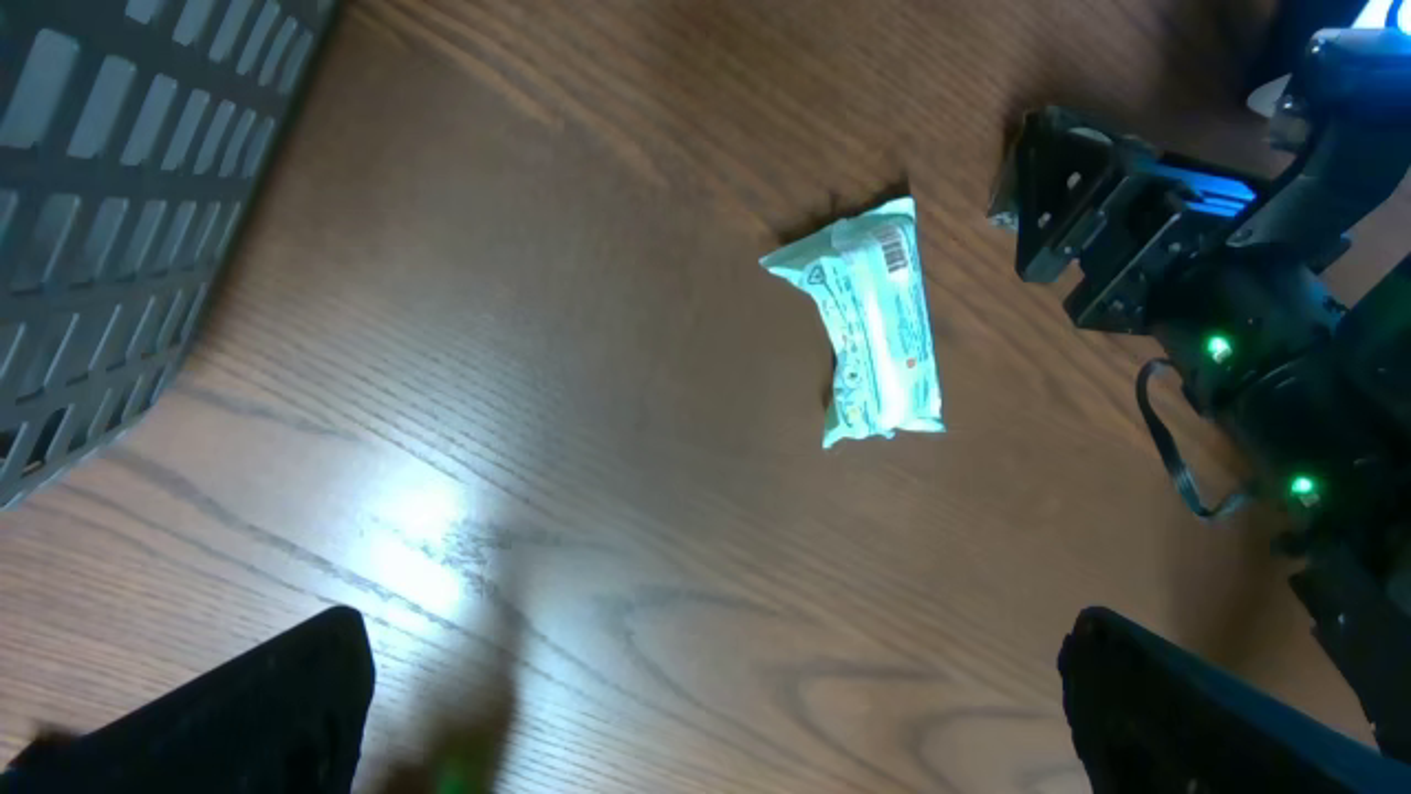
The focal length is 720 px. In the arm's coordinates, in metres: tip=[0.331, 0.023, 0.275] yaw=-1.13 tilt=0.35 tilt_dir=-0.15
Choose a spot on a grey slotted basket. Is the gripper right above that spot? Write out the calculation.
Grey slotted basket: at (148, 84)
Going straight down, the gripper lands at: (599, 371)
Error right in the picture ~ -0.126 m
Error up in the picture ~ 0.099 m
Picture right, in the arm's axes = (cos(yaw), sin(yaw)) = (cos(-1.13), sin(-1.13)) = (0.427, -0.904)
Picture up, in the arm's axes = (-sin(yaw), cos(yaw)) = (0.904, 0.427)
Move = error right * picture right + error up * picture up = -0.126 * (0.427, -0.904) + 0.099 * (0.904, 0.427) = (0.036, 0.156) m
Target = tip + move = (0.331, 0.023) + (0.036, 0.156) = (0.367, 0.179) m
Length of the move = sqrt(0.036**2 + 0.156**2) = 0.160 m
Lined up (within 0.02 m)? 0.160 >= 0.02, so no
